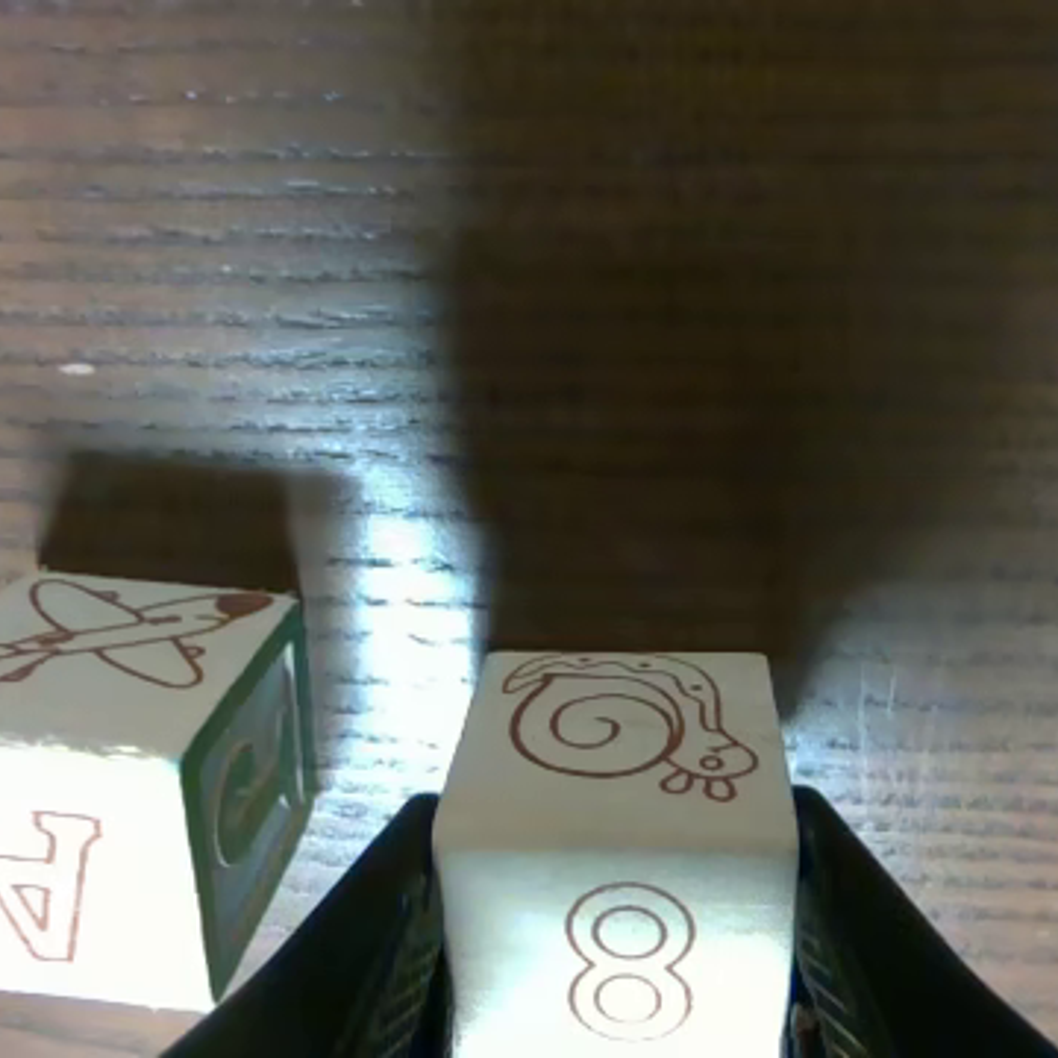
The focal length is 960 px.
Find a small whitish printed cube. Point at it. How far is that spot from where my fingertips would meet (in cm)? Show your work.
Where the fingertips would meet: pixel (597, 875), depth ≈ 9.5 cm
Small whitish printed cube: pixel (74, 774), depth ≈ 7.7 cm
Forward = object depth − fingertip depth = 7.7 − 9.5 = -1.8 cm
Right of the fingertips ≈ -4.3 cm
Down from the fingertips ≈ -1.4 cm
Distance = √(forward² + right² + down²) = √((-1.8)² + (-4.3)² + (-1.4)²) = 4.9 cm
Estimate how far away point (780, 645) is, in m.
0.10
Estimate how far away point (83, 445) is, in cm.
9.7
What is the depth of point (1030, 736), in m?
0.10
